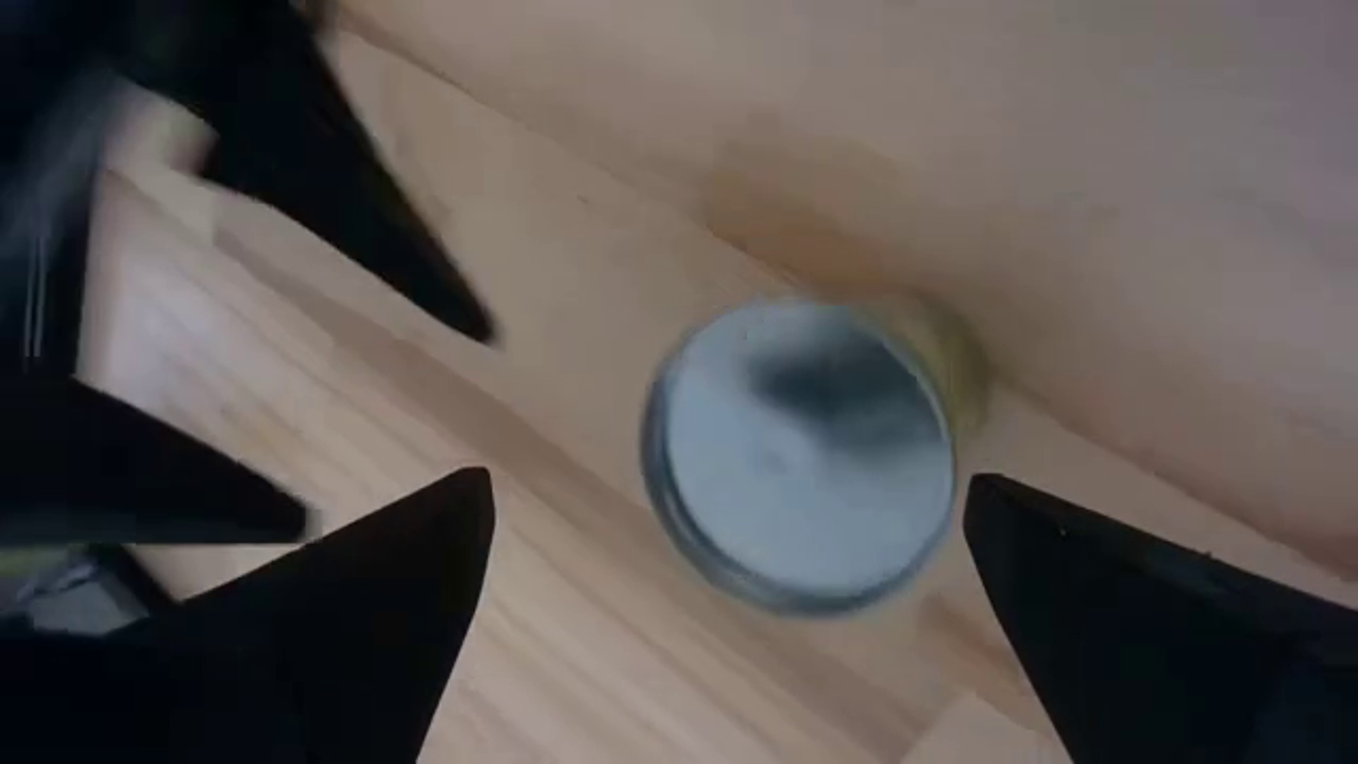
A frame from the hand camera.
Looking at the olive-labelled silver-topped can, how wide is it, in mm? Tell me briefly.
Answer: Approximately 67mm.
